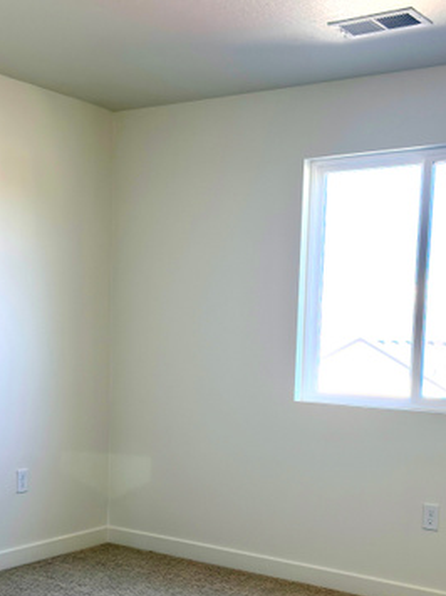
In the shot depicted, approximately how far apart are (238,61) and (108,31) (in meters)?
0.62

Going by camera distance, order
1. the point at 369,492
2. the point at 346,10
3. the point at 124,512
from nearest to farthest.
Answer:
the point at 346,10
the point at 369,492
the point at 124,512

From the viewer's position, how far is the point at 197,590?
4.01 metres

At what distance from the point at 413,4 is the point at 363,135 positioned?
0.97 m

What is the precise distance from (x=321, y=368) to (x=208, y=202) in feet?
3.46

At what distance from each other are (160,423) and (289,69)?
1936 mm

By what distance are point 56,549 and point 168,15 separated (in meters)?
2.72

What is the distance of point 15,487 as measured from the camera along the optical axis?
4.38 metres

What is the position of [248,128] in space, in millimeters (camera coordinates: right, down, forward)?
(133, -831, 4524)

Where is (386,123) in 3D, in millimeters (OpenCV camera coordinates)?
(747, -781, 4106)

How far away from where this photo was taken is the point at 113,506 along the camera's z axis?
193 inches

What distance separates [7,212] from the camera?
4.38m

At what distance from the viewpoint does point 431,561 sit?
383cm

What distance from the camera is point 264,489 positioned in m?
4.36

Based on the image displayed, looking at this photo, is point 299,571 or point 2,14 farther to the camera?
point 299,571

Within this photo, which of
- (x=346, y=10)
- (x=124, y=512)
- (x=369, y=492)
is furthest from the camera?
(x=124, y=512)

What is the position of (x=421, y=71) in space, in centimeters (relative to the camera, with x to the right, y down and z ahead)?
(88, -99, 402)

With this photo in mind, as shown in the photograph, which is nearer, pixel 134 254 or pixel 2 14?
pixel 2 14

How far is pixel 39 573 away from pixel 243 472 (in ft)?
3.74

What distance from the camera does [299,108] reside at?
4369 millimetres

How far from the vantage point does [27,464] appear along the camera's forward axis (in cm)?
445

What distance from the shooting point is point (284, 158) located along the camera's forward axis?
14.5ft

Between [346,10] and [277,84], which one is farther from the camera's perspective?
[277,84]
